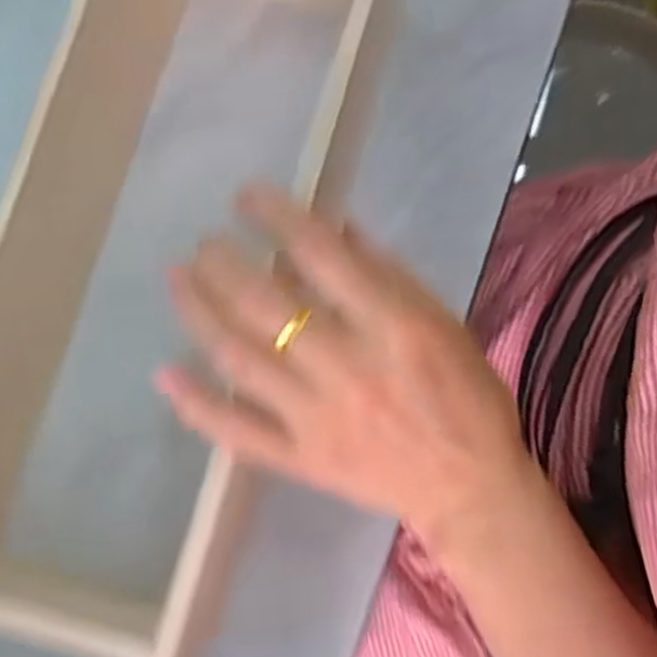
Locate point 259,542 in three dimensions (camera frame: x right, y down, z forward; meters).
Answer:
(-0.034, 0.105, 0.371)

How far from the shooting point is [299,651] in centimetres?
36.1

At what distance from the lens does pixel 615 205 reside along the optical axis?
42.8 cm

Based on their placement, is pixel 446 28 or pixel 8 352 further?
pixel 446 28

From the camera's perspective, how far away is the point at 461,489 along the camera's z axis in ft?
0.95

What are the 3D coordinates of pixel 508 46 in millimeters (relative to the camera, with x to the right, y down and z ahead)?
(95, -146, 424)

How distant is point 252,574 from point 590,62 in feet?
2.13

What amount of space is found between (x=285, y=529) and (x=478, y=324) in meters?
0.16

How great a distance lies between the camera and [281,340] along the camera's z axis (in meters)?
0.27

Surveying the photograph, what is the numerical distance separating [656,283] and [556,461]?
0.448 ft

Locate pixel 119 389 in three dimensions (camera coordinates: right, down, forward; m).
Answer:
(-0.104, 0.032, 0.390)

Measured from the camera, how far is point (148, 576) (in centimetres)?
36.1

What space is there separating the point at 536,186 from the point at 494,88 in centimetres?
9.4

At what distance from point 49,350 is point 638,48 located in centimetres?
66.6

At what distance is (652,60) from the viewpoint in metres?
0.80

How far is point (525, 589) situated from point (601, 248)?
192 mm

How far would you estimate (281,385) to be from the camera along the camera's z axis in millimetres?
277

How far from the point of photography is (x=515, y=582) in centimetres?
27.9

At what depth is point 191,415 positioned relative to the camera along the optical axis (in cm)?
28.4
